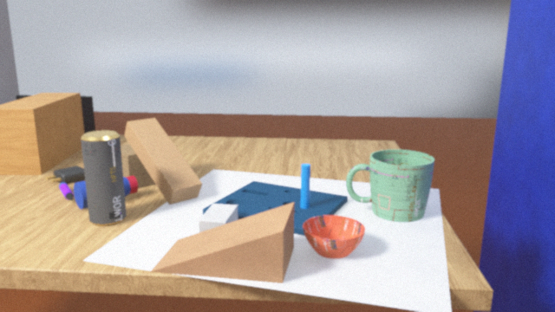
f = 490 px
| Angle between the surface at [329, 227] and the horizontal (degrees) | 63° |
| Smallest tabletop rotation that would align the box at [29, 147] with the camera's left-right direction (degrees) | 90° |
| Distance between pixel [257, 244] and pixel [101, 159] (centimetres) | 27.9 centimetres |
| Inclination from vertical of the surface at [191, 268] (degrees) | 0° |
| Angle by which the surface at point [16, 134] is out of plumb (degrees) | 0° |
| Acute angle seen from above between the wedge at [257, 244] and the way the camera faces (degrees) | 80° |
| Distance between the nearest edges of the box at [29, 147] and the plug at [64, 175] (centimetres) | 5.4 centimetres |
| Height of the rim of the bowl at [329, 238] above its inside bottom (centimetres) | 3.1 centimetres |
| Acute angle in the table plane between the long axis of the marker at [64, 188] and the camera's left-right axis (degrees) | 58° |
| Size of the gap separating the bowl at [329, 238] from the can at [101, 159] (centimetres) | 27.7 centimetres |
